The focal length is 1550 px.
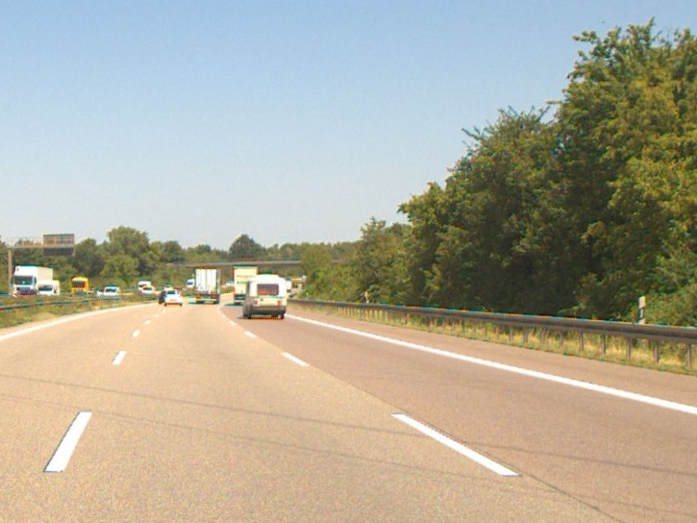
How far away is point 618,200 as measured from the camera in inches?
1901

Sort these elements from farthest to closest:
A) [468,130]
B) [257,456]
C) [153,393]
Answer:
[468,130], [153,393], [257,456]

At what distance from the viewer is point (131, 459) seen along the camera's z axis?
13.3m

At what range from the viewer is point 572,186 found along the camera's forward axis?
6039cm

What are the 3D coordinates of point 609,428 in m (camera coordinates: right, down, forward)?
(2.77, 1.70, 17.01)

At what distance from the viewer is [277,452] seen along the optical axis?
14101mm

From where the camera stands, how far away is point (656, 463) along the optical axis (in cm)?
1363

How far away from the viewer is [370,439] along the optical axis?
50.7 feet

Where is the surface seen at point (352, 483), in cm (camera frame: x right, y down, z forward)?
(2, 163, 1207)

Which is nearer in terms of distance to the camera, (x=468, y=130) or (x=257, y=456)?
(x=257, y=456)

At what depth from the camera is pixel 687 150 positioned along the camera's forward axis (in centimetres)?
4940

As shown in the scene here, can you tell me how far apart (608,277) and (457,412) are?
110ft

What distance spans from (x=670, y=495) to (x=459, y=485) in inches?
61.2

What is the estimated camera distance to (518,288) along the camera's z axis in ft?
211

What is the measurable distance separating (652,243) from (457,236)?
1051 inches

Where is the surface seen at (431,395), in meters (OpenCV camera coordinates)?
(1.12, 1.76, 21.72)

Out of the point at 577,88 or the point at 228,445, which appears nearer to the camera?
the point at 228,445

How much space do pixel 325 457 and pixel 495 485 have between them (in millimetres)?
2285

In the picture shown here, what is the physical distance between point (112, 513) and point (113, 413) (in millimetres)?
8102

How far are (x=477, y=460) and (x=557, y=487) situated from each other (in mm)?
1897

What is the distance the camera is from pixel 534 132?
54.1 meters

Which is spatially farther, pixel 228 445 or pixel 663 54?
pixel 663 54

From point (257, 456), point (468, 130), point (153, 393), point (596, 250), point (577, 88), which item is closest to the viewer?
point (257, 456)
